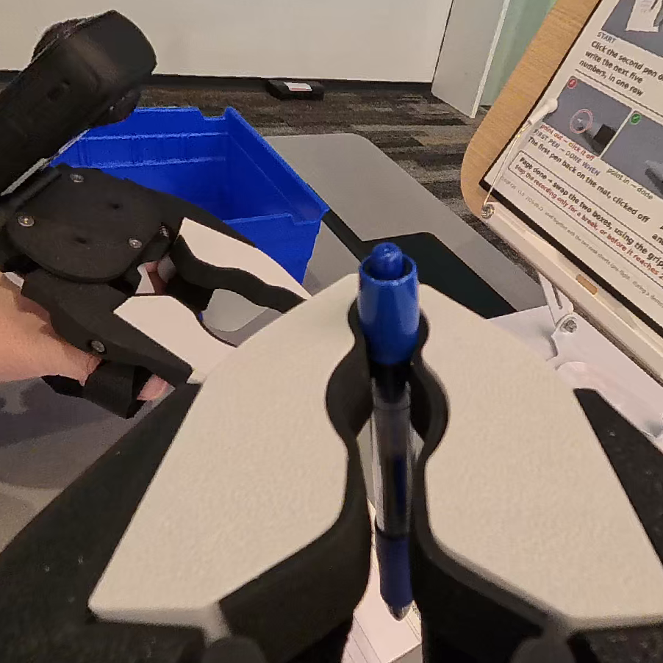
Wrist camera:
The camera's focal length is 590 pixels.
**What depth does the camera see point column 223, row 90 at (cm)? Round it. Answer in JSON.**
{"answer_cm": 302}

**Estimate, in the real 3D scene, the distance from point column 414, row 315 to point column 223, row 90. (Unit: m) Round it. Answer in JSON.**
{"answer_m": 3.19}

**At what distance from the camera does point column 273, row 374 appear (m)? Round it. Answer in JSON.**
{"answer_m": 0.10}

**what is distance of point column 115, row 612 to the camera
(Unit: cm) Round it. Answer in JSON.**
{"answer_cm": 6}

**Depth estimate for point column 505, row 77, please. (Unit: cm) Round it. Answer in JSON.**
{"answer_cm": 355}

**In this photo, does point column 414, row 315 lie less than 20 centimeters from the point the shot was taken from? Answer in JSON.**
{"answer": true}

